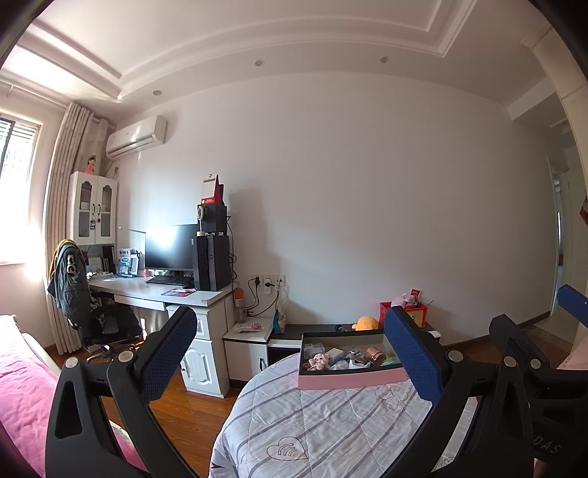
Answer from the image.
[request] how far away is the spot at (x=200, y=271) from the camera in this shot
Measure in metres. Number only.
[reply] 1.405
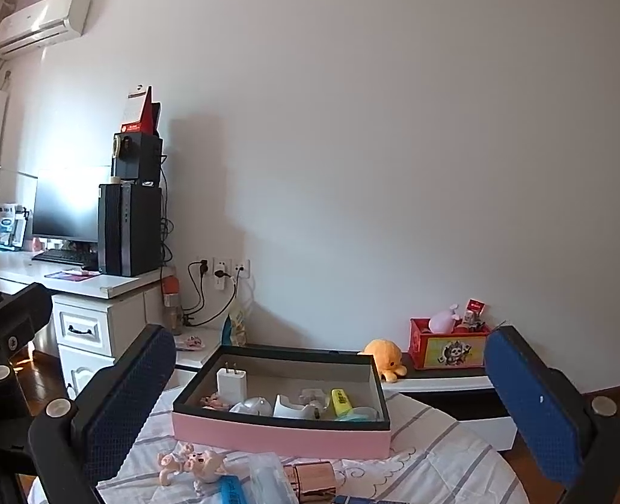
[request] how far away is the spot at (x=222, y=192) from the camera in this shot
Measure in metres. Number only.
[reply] 1.625
